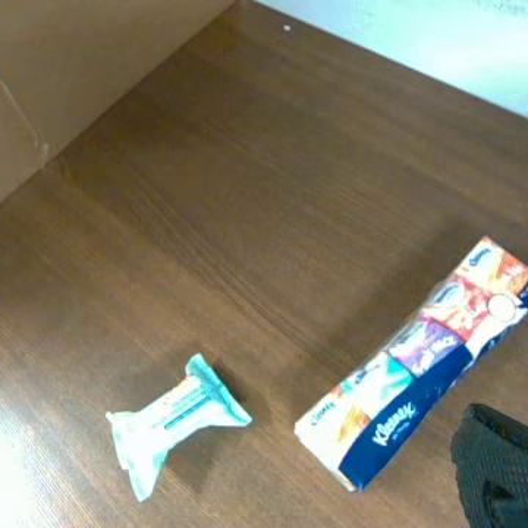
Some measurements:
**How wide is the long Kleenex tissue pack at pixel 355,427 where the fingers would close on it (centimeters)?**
6.2

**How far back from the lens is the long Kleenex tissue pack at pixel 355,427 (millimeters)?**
402

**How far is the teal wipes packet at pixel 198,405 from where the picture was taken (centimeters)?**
43.7

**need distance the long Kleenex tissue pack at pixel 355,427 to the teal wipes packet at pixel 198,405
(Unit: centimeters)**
13.9

